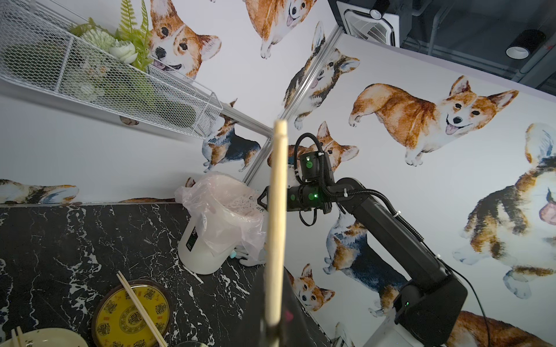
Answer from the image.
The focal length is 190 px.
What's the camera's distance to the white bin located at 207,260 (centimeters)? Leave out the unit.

56.9

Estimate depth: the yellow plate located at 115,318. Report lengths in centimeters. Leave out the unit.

39.8

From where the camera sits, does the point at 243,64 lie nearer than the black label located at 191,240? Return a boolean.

false

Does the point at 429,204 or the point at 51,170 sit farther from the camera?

point at 429,204

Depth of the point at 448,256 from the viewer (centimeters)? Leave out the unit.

58.1

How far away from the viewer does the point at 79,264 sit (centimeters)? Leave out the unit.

43.9

